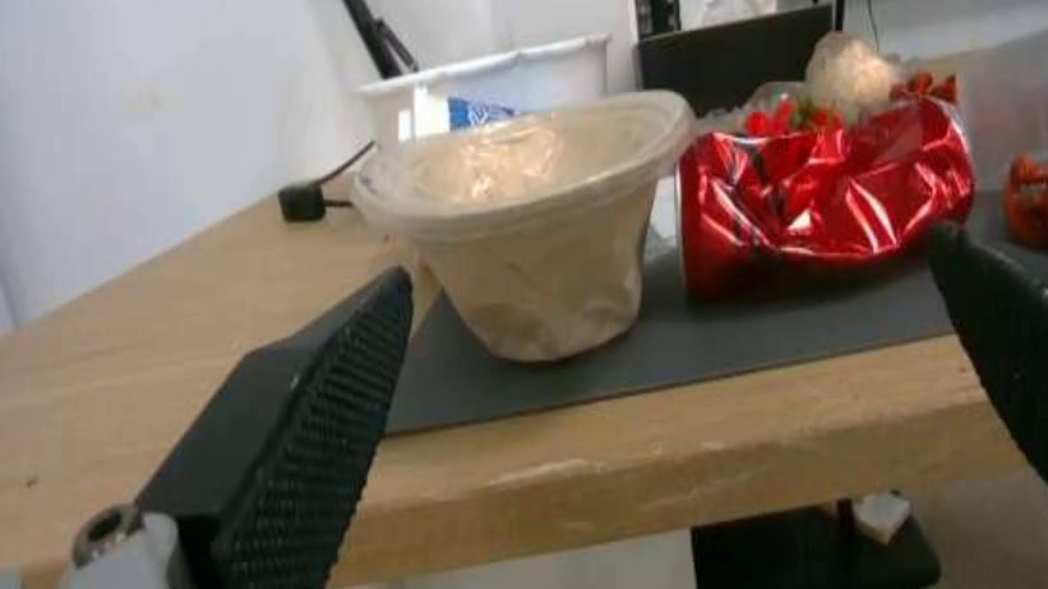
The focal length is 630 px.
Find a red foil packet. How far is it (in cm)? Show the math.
Pixel: (827, 199)
Edges: (681, 221), (972, 171)
Span in the image = sqrt((972 - 681)^2 + (221 - 171)^2) = 295 px
Real span ≈ 12.3 cm
Distance from the camera = focal length * real span / span in the image = 630 * 12.3 / 295 = 26.3 cm
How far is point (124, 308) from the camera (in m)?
0.448
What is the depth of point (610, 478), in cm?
19.3
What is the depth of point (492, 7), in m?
0.793
